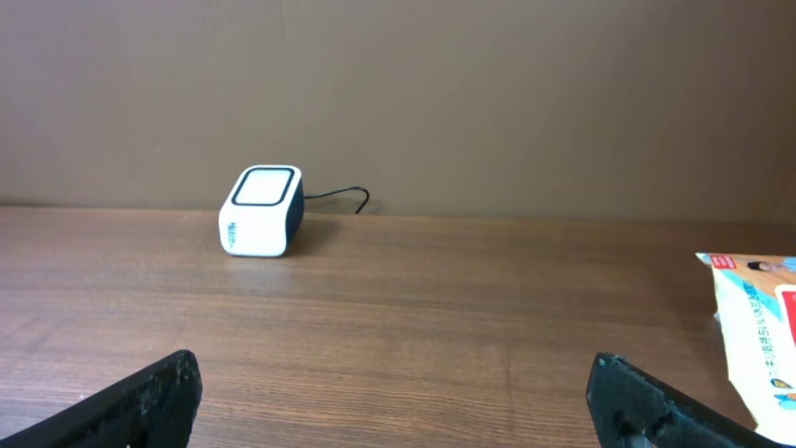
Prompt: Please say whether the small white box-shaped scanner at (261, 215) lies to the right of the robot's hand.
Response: nope

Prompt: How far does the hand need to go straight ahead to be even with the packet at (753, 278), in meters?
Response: 0.239 meters

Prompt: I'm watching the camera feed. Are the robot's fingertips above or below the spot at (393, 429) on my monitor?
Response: above

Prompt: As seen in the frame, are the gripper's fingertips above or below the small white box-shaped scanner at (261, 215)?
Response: below

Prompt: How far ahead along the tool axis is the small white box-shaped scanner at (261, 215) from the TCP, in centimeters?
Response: 38.9 centimeters

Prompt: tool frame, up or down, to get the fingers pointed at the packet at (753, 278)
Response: down

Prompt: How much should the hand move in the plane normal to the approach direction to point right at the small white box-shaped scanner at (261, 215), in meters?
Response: left by 0.168 meters, down by 0.130 meters

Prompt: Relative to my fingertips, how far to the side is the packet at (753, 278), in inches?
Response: right by 12.7 inches

